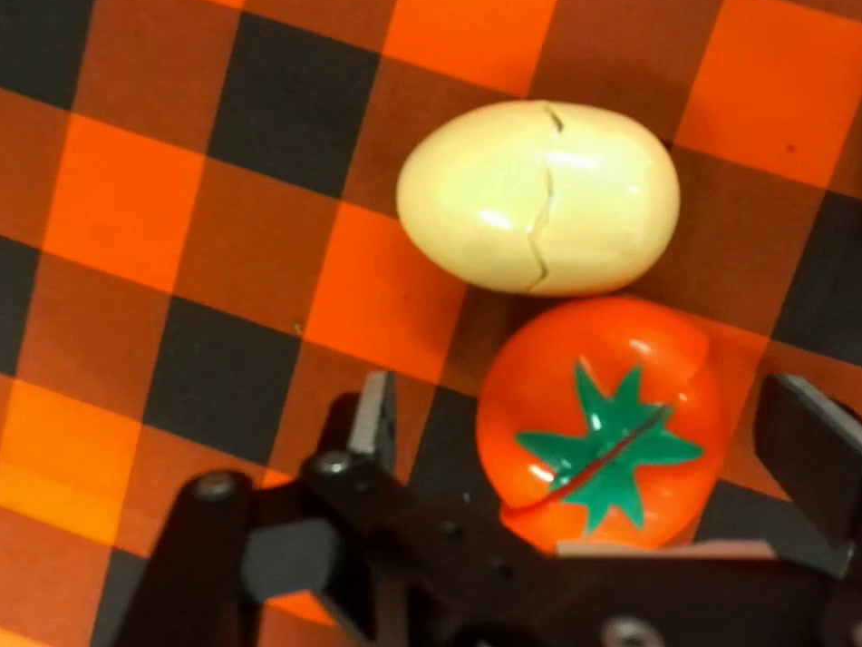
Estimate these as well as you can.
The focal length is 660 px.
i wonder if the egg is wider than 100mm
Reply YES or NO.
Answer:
NO
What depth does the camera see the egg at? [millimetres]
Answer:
140mm
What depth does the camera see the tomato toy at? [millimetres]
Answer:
144mm
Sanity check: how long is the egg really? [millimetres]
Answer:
63mm
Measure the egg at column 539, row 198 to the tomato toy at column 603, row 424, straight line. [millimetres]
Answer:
50mm
